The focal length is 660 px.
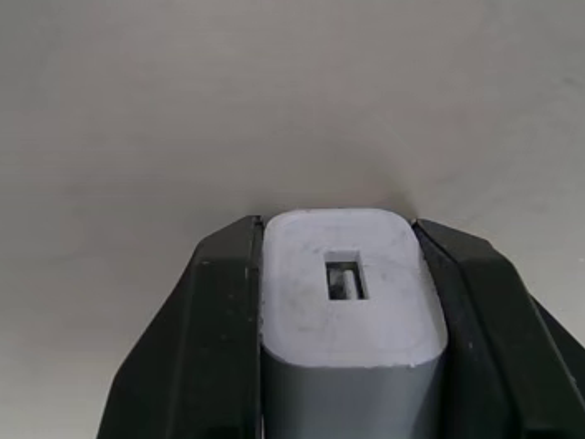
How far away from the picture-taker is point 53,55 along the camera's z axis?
0.280ft

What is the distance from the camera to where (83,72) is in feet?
0.284

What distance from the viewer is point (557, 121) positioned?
9.4cm

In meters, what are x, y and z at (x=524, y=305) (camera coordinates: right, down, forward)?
(0.027, 0.010, 0.076)

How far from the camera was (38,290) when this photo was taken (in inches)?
4.16

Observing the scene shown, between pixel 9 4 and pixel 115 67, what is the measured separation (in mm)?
15

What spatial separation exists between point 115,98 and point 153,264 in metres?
0.027

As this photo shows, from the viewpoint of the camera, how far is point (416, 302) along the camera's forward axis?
0.275 feet

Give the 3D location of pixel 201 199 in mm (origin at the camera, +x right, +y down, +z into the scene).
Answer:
(-13, -3, 96)

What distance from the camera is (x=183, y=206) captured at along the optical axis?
9.7 cm

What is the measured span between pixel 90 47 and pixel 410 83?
0.142 feet

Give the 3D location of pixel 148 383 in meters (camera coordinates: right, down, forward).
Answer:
(-0.015, 0.017, 0.067)

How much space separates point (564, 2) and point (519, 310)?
42mm

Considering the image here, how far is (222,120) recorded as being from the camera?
0.297 feet

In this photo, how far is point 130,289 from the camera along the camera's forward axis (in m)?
0.105

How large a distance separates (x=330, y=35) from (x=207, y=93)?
18 mm

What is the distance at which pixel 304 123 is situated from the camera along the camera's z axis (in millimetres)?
91
